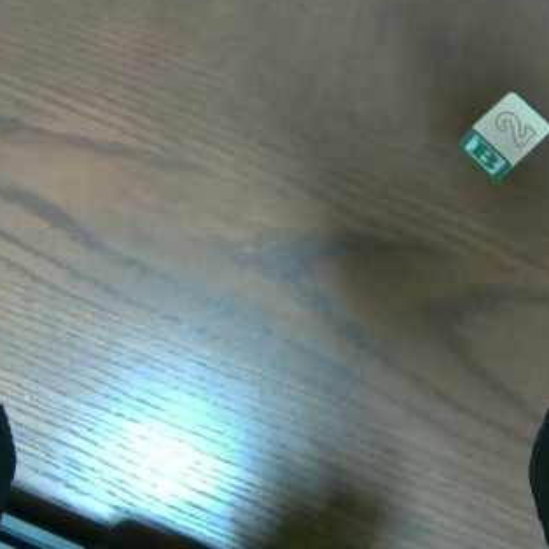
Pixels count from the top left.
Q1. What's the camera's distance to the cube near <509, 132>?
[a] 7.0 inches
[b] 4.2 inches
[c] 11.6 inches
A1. c

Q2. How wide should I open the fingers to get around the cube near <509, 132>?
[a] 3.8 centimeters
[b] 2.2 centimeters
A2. a

